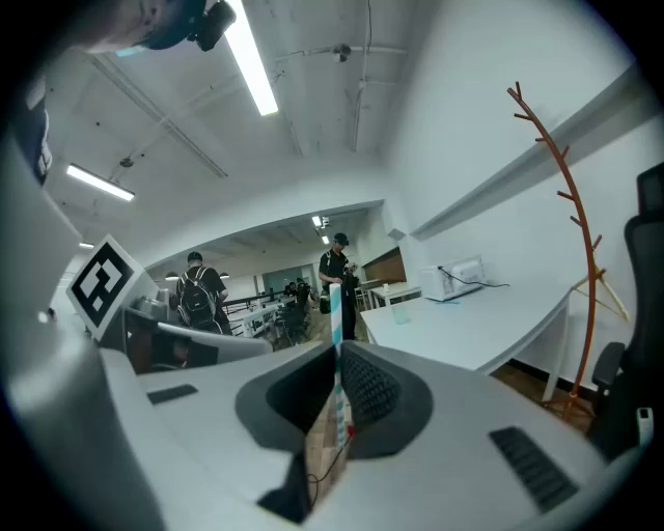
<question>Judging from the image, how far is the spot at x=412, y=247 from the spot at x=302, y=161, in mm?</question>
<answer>2267 millimeters</answer>
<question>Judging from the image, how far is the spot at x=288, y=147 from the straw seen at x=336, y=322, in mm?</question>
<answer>3111 millimeters</answer>
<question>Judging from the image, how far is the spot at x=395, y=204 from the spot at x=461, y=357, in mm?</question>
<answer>2234 millimeters</answer>
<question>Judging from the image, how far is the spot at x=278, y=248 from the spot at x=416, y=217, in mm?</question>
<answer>4451 millimeters</answer>
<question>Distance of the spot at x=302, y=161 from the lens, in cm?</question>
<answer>234.8 centimeters</answer>
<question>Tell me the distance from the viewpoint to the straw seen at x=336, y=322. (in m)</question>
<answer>0.106 meters</answer>
